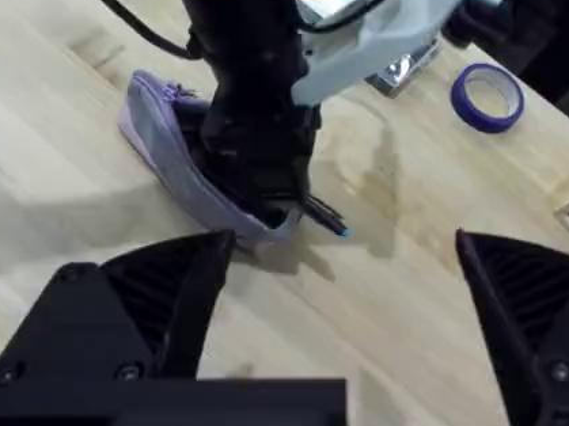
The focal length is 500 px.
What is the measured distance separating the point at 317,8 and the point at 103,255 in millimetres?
378

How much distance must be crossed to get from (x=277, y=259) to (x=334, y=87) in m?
0.261

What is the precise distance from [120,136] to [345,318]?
303 millimetres

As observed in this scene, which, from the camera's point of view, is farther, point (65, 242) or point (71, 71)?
point (71, 71)

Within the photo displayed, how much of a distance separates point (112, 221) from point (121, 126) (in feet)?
0.342

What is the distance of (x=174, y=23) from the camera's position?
60.8cm

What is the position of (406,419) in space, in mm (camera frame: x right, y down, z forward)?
(119, 201, 478)

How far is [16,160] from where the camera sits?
20.35 inches

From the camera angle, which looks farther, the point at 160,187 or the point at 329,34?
the point at 160,187

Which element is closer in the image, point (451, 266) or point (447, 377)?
point (447, 377)

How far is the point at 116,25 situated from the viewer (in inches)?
23.37

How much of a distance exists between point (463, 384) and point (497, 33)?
0.386 metres

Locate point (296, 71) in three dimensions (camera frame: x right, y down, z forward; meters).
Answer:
(0.008, -0.085, 0.296)

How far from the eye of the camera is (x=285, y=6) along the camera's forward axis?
270 millimetres

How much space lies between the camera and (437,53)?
0.660 meters

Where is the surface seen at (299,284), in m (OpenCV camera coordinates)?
(0.016, 0.073, 0.513)

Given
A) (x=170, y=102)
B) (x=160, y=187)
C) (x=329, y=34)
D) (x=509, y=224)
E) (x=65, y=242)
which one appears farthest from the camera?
(x=509, y=224)

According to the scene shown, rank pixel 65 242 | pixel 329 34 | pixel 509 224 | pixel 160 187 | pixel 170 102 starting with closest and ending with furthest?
pixel 329 34
pixel 170 102
pixel 65 242
pixel 160 187
pixel 509 224

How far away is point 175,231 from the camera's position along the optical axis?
514 millimetres

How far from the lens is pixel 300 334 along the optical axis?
494 mm

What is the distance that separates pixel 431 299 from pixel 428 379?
3.24 inches

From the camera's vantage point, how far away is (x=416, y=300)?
524mm

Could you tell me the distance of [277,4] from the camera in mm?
265
